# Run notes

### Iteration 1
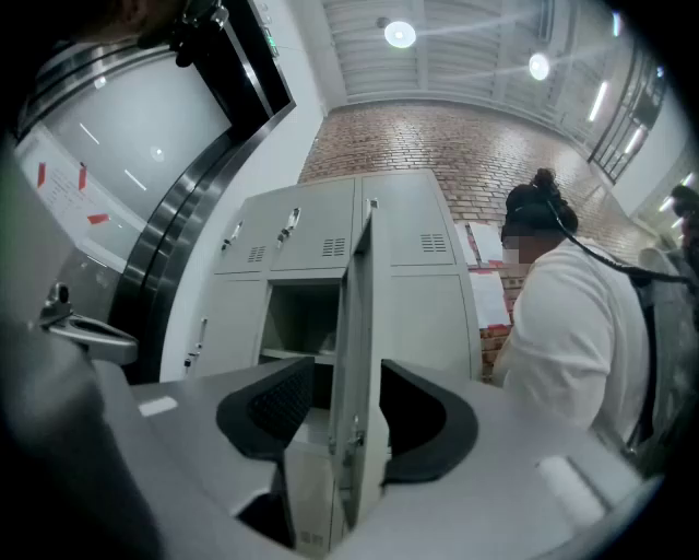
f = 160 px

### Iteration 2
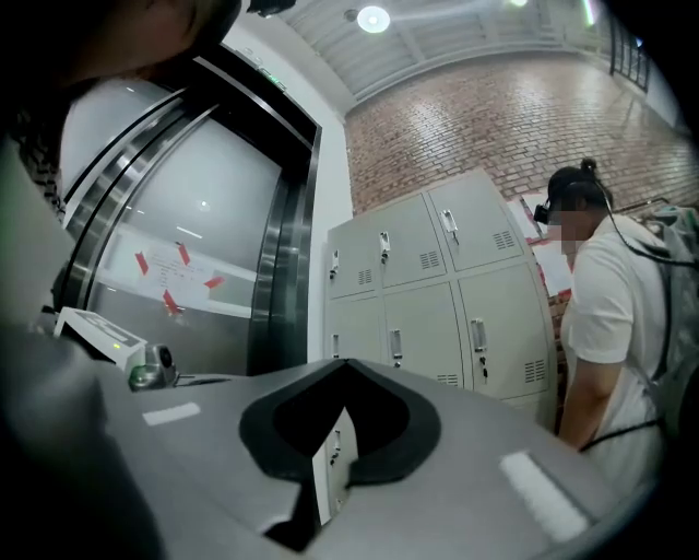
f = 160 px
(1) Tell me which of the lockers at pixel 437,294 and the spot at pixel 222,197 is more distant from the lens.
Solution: spot at pixel 222,197
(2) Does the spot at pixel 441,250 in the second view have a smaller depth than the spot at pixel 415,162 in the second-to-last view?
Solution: Yes
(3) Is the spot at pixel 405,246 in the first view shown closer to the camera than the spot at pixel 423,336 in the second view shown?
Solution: Yes
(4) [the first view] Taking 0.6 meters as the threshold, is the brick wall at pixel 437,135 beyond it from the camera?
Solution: Yes
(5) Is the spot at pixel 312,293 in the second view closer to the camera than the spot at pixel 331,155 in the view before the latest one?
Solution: Yes
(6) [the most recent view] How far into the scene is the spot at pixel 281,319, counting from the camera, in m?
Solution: 0.73
